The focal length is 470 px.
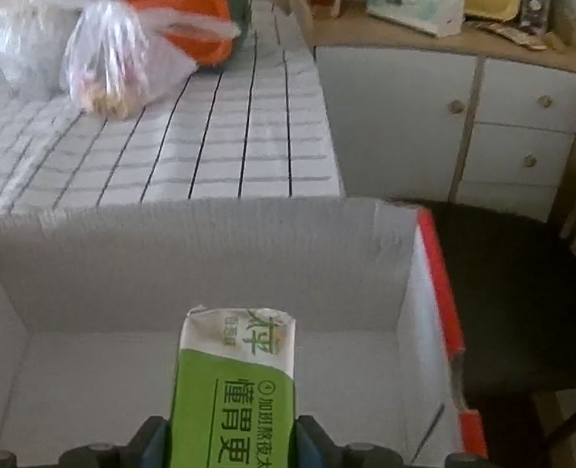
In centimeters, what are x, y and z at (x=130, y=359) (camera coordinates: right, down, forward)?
(-10.6, 8.3, 29.9)

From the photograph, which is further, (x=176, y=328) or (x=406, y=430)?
(x=176, y=328)

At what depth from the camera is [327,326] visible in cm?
30.9

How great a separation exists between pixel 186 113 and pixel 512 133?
0.606 m

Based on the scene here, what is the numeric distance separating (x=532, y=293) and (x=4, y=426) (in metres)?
0.809

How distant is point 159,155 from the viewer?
19.41 inches

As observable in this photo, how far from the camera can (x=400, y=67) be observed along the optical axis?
74.6 cm

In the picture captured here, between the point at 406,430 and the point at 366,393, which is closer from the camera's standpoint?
the point at 406,430

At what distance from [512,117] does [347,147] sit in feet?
1.055

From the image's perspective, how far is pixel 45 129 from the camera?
0.571 meters

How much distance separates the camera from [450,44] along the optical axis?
732 mm

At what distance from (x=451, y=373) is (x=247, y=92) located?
0.505m

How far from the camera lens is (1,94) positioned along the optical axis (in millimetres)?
702

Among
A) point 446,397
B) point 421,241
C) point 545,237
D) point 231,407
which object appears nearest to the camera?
point 231,407

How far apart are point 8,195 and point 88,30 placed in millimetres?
243

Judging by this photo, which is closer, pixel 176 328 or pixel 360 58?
pixel 176 328

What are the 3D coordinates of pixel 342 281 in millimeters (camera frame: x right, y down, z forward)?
(33, 28, 284)

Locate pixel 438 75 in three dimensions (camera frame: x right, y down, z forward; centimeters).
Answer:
(25.9, -27.7, 75.3)

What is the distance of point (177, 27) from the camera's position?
540mm

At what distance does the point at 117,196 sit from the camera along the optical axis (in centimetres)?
44.5

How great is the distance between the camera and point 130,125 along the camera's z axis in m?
0.559

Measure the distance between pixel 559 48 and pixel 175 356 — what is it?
90.1 centimetres

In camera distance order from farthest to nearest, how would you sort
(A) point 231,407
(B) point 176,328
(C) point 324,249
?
(B) point 176,328, (C) point 324,249, (A) point 231,407
